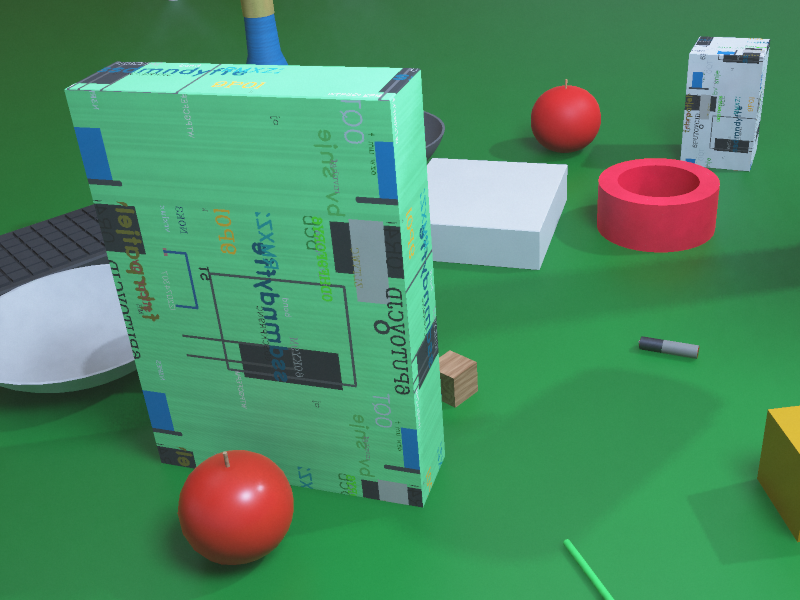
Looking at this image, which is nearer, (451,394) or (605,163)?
(451,394)

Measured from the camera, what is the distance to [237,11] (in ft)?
6.08

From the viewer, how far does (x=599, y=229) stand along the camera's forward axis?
2.999 feet

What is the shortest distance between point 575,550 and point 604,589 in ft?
0.11

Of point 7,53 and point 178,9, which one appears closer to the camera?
point 7,53

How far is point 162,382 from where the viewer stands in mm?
617

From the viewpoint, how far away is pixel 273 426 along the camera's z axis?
23.83 inches

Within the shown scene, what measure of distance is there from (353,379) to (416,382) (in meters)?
0.04

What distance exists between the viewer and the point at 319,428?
593 millimetres

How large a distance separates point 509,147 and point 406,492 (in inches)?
24.51

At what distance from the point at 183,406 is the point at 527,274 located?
361 millimetres

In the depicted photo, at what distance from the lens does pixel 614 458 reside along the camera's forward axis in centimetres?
62.9

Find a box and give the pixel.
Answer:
(724, 102)

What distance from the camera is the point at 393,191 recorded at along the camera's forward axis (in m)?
0.49

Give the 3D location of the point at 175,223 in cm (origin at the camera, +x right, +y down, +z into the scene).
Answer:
(-13.1, -4.5, 54.6)

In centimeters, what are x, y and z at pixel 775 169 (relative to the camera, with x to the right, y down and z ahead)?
(40.6, -14.1, 101.3)

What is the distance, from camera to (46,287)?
2.742ft

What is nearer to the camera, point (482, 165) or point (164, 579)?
point (164, 579)
